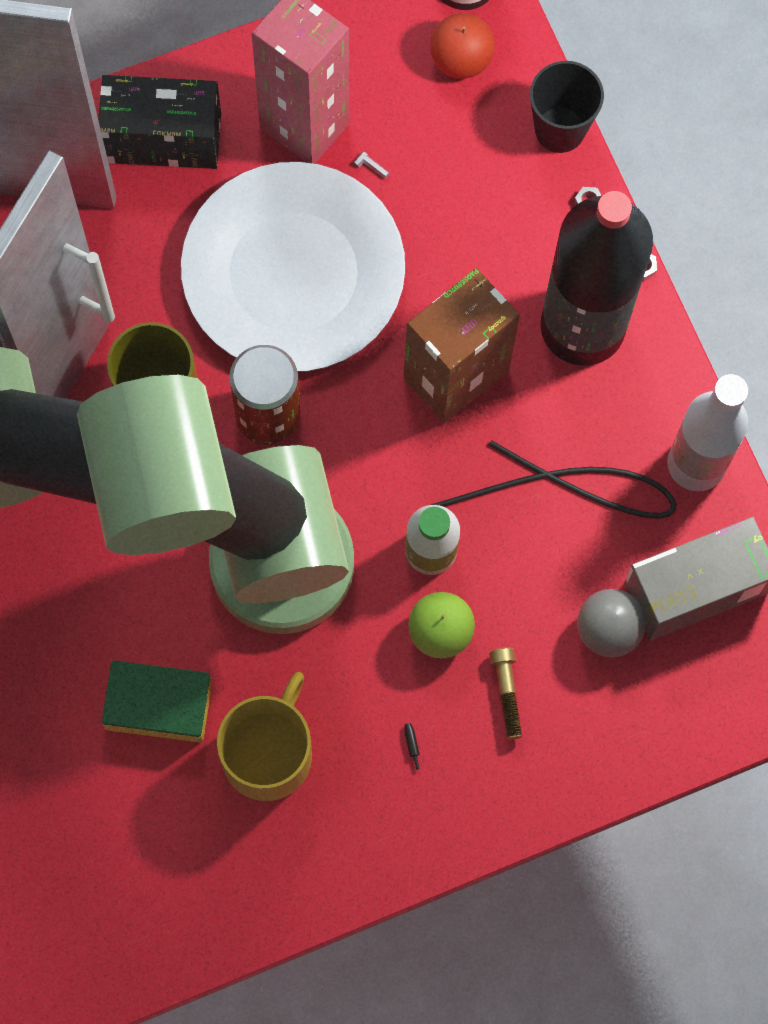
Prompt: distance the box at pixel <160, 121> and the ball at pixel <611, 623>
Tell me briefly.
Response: ~0.68 m

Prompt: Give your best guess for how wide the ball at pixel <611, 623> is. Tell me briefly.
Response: About 0.07 m across.

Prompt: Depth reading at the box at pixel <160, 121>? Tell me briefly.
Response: Around 2.45 m.

